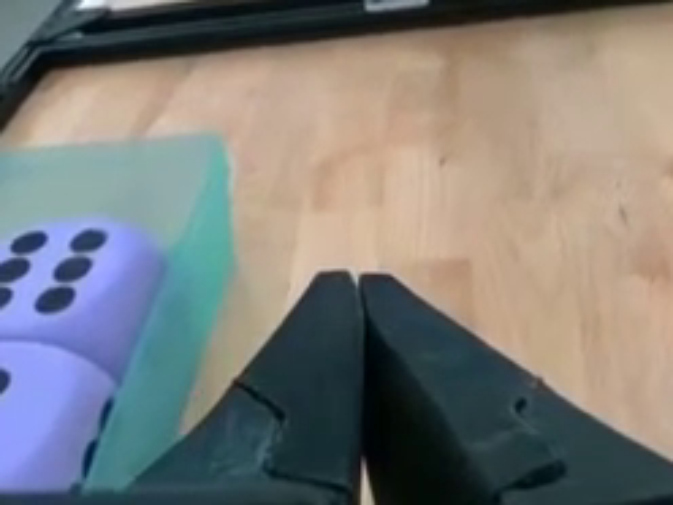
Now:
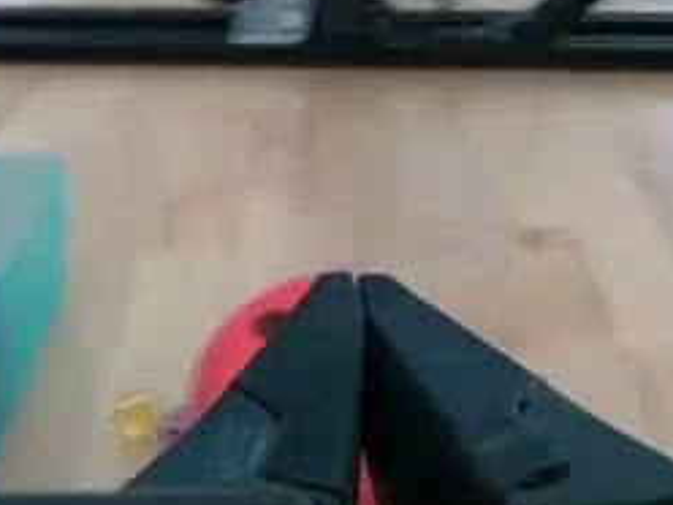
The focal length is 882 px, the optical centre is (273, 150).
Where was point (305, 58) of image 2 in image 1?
[436, 18]
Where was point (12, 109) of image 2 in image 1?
[168, 98]
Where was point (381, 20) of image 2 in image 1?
out of view
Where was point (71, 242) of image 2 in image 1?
[236, 211]
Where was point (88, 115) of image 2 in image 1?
[237, 95]
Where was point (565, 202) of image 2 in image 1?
out of view
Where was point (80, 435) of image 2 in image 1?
hidden
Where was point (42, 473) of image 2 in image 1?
hidden
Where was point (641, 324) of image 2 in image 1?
out of view
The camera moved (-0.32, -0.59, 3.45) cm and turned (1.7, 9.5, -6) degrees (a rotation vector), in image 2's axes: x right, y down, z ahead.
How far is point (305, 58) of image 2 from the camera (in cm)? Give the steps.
Same point in image 1: (436, 18)
Lens distortion: small
Corrected for the turn = (436, 18) rotated by (-1.7, -9.5, 6) degrees = (299, 57)
Shift in x = 299 − 305 = -6 px, too small to triangulate
Depth ≈ 66.5 cm
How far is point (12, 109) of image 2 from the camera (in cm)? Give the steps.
Same point in image 1: (168, 98)
Lens distortion: small
Corrected for the turn = (168, 98) rotated by (-1.7, -9.5, 6) degrees = (21, 104)
Shift in x = 21 − 12 = 9 px, too small to triangulate
Depth ≈ 61.1 cm
